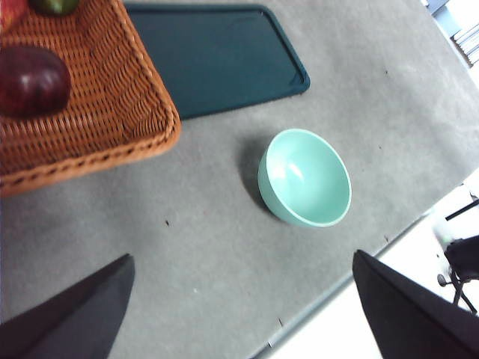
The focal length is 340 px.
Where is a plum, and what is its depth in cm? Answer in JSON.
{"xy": [30, 78], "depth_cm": 26.7}
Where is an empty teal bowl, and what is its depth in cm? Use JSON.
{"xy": [305, 177], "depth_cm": 45.0}
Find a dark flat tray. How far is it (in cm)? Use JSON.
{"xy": [217, 56], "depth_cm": 46.6}
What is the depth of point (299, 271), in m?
0.40
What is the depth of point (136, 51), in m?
0.33
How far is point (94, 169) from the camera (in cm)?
27.3
